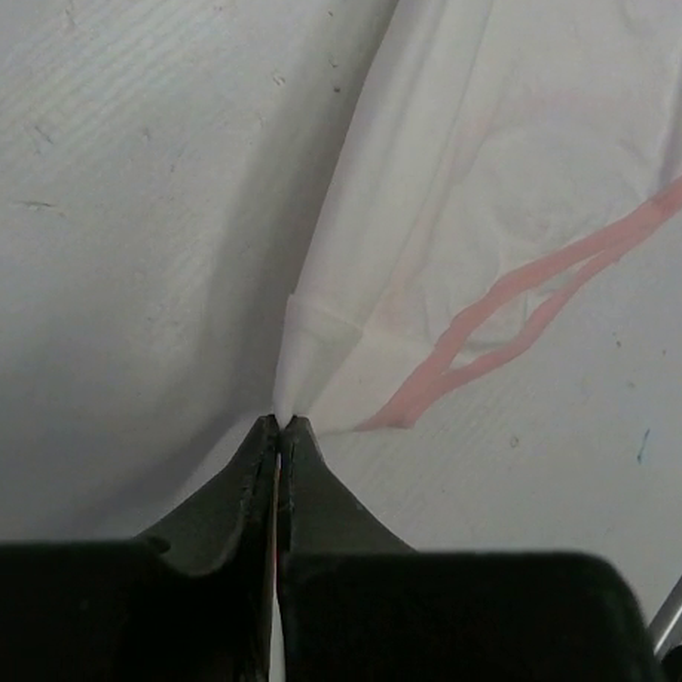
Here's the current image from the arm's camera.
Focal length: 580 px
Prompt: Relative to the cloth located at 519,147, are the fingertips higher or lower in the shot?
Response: The fingertips are lower in the shot.

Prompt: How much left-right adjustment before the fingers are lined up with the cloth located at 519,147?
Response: Probably 80 millimeters to the right.

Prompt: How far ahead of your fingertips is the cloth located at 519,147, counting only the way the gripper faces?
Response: Approximately 103 millimeters.

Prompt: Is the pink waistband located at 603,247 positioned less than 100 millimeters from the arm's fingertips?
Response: no

